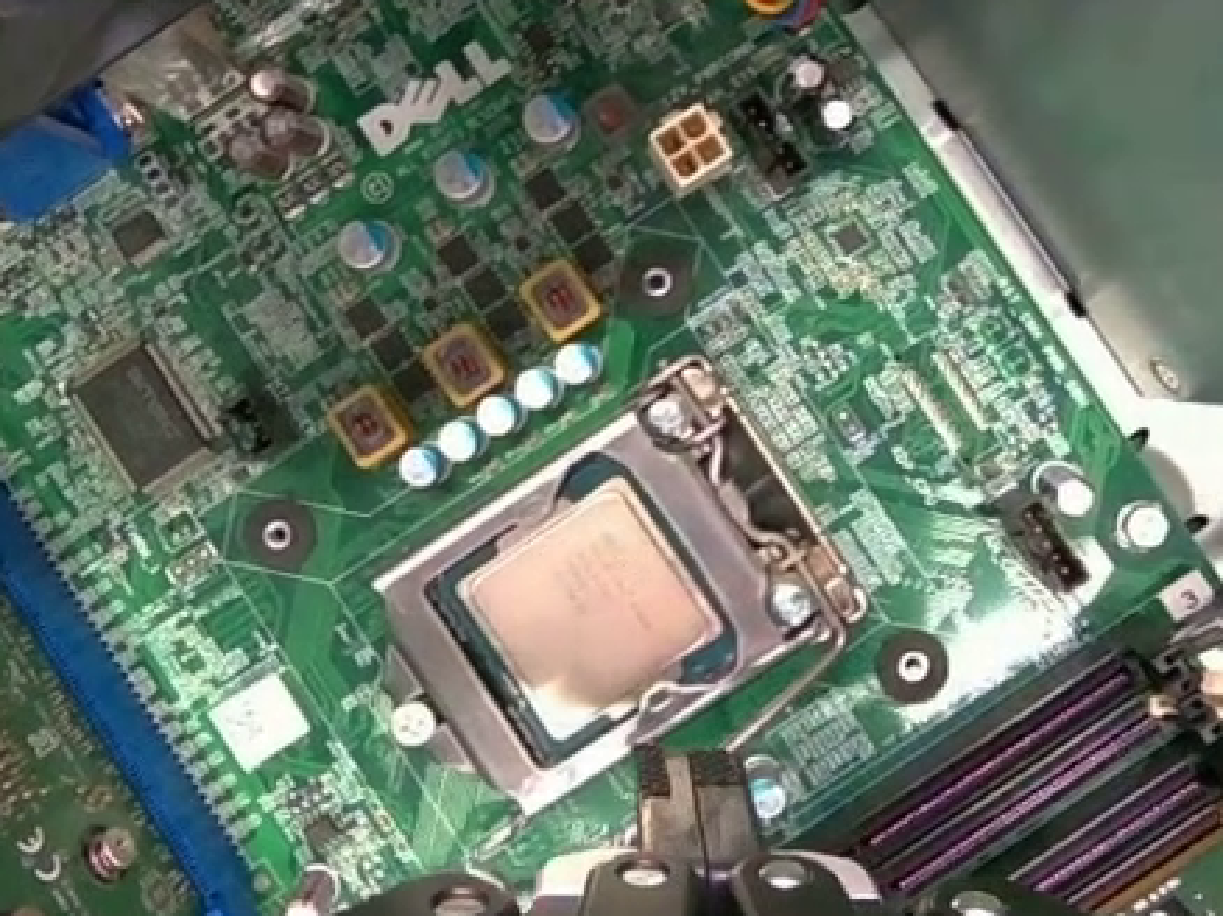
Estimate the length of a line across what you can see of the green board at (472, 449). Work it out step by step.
Real span: about 15.6 cm
Opposite edges: (144, 676), (921, 140)
Span in the image = sqrt((921 - 144)^2 + (676 - 140)^2) = 944 px
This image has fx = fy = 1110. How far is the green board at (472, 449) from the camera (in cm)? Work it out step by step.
Distance = focal length * real span / span in the image = 1110 * 15.6 / 944 = 18.3 cm
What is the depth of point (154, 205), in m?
0.184
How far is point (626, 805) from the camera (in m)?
0.177
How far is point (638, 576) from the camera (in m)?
0.175
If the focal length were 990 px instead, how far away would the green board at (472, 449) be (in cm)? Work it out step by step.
Distance = focal length * real span / span in the image = 990 * 15.6 / 944 = 16.4 cm
